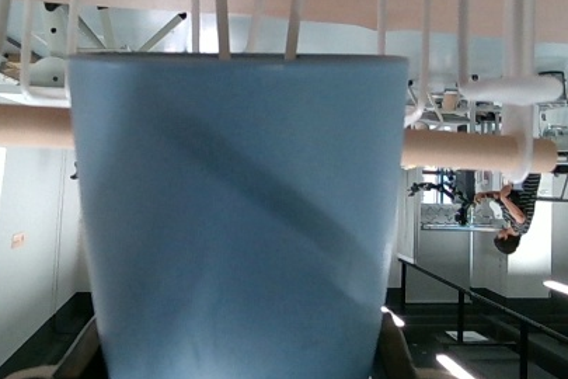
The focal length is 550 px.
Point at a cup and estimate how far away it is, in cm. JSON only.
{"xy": [234, 244], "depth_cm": 11.2}
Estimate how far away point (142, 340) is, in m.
0.122
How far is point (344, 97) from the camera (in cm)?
11.1
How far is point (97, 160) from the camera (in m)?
0.115
